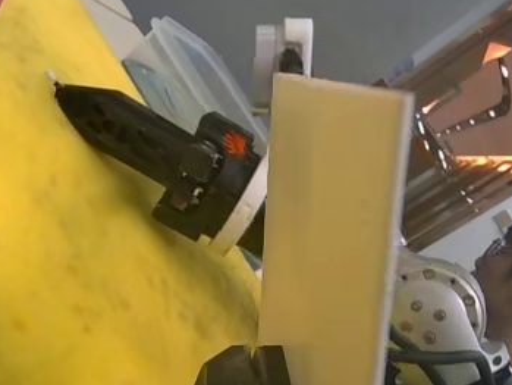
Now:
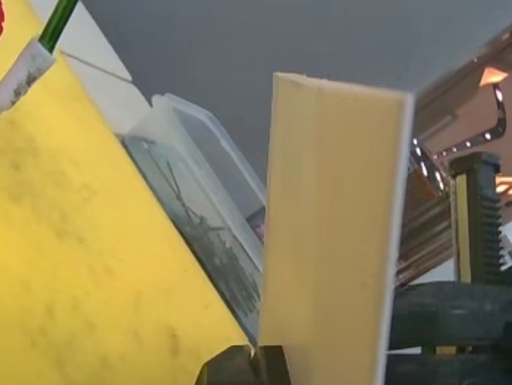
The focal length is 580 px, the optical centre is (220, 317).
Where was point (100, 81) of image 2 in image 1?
[102, 15]
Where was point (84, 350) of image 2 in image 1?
[85, 219]
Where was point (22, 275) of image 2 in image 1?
[29, 146]
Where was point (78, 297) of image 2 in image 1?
[80, 177]
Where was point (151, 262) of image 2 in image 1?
hidden
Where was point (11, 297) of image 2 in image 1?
[18, 160]
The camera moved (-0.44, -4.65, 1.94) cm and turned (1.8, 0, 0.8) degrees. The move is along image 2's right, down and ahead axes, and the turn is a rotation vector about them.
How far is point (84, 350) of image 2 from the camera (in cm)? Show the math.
Same point in image 1: (85, 219)
Lens distortion: small
Corrected for the turn = (85, 219) rotated by (-1.8, 0, -0.8) degrees = (84, 240)
Parallax in y = 240 - 350 = -110 px
Pixels from centre = 240 - 317 = -77 px
Depth = (focal length · move down - pixels from centre · move ahead) / parallax = (580 · (-4.65) - (-77) · 1.94) / (-110) = (-2697 - (-149.38)) / (-110) = -2547.62 / (-110) = 23.2 cm
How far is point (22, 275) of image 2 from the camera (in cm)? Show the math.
Same point in image 1: (29, 146)
Lens distortion: small
Corrected for the turn = (29, 146) rotated by (-1.8, 0, -0.8) degrees = (28, 168)
Parallax in y = 168 - 275 = -107 px
Pixels from centre = 168 - 317 = -149 px
Depth = (focal length · move down - pixels from centre · move ahead) / parallax = (580 · (-4.65) - (-149) · 1.94) / (-107) = (-2697 - (-289.06)) / (-107) = -2407.94 / (-107) = 22.5 cm
